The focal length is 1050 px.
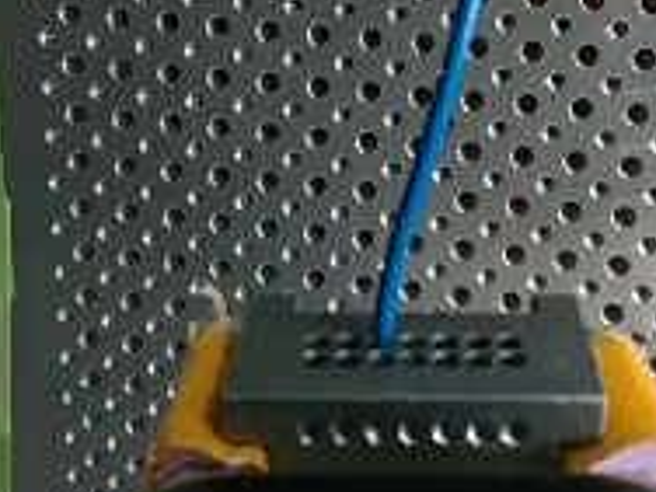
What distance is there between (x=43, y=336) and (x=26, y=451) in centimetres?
6.1

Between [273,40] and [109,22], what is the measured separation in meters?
0.066

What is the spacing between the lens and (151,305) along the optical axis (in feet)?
1.482

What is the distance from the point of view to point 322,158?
410 millimetres

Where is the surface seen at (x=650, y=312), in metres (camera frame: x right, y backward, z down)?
(0.124, -0.399, 0.026)

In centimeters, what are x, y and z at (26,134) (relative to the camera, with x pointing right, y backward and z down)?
(-12.3, -43.8, -4.6)

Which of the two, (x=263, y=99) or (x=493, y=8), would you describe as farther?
(x=263, y=99)

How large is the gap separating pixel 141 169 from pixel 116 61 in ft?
0.145

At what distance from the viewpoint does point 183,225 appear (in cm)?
43.5

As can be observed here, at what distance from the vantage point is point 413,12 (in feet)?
1.251

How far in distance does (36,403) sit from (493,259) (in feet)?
0.719

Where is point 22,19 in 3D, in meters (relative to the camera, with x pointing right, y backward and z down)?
(-0.120, -0.420, -0.089)

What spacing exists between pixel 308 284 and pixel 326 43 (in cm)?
10.0

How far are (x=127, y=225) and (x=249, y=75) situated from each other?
86 millimetres

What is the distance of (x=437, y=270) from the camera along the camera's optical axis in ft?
1.376

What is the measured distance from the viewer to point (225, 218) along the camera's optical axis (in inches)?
17.09

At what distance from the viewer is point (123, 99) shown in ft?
1.383

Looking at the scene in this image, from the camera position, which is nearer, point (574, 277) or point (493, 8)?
point (493, 8)

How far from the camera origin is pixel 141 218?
0.438 meters

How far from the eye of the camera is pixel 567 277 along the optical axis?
40.3 cm
